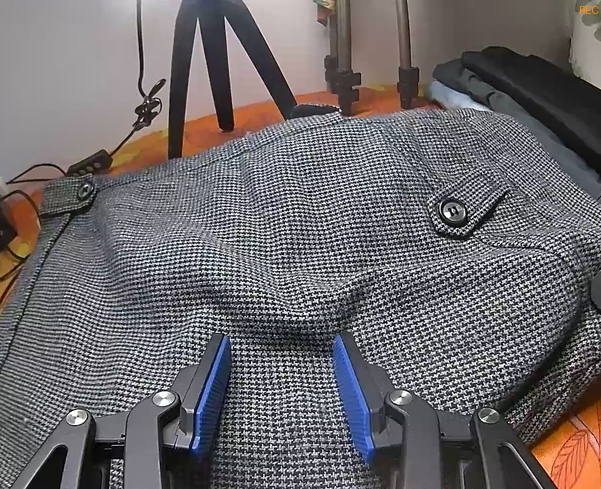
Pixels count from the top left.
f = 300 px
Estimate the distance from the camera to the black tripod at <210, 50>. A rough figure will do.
20 centimetres.

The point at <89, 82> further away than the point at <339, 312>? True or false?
True.

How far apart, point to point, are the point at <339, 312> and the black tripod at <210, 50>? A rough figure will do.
22 centimetres.

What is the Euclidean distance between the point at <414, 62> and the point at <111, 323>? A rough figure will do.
47 centimetres.

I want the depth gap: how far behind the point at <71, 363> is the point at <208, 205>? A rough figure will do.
6 centimetres.

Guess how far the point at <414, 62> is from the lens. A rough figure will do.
36 centimetres.

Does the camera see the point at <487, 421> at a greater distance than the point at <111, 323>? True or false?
False.

